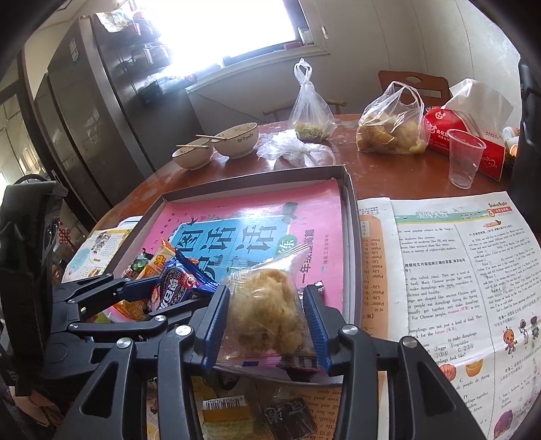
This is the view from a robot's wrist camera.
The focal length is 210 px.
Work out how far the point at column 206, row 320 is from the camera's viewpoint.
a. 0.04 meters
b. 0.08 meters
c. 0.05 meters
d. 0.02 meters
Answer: b
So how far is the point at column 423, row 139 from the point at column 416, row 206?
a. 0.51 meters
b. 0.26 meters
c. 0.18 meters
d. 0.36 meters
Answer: c
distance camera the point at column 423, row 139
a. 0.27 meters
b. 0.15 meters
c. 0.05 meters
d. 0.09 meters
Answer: a
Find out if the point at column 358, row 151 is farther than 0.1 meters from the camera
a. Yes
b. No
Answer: a
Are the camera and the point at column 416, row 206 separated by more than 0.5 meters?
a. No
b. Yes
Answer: a
